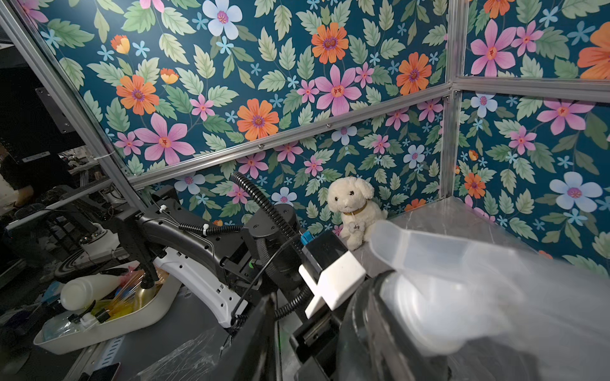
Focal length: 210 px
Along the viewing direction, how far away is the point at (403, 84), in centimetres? 66.4
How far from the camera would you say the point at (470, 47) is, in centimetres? 61.1
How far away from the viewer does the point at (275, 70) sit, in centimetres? 57.8
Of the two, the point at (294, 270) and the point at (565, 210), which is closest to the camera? point at (294, 270)
